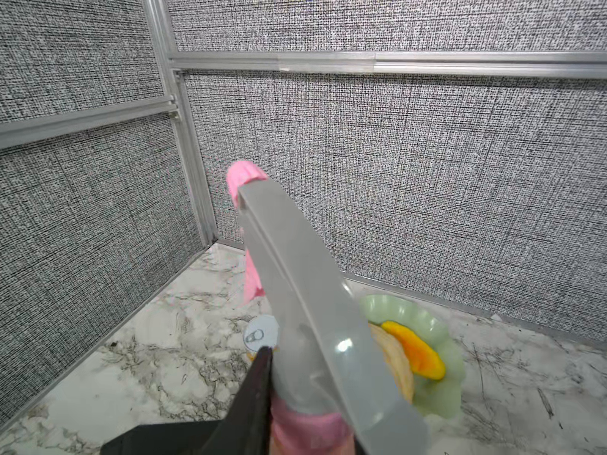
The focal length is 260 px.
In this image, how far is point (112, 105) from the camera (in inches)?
20.55

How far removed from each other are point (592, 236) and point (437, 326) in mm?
293

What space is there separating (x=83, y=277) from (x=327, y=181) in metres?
0.56

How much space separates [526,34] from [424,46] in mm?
132

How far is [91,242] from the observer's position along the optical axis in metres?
0.55

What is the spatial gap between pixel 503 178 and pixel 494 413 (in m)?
0.37

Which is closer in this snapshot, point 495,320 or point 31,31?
point 31,31

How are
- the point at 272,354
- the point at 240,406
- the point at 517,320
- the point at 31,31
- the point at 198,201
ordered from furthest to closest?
the point at 198,201 → the point at 517,320 → the point at 31,31 → the point at 272,354 → the point at 240,406

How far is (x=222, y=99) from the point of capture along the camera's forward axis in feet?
2.01

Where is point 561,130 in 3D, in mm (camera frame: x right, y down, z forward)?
(394, -138, 369)

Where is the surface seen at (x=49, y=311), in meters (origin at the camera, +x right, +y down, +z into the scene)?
(-0.488, 0.150, 0.513)

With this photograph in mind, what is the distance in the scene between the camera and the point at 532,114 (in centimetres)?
37.6

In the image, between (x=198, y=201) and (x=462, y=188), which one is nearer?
(x=462, y=188)

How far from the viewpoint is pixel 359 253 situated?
658 mm

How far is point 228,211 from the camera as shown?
30.74 inches

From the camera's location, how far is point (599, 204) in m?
0.39

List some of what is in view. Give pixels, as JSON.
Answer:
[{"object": "grey-and-pink trigger spray nozzle", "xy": [312, 295]}]

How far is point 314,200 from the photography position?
0.64 meters
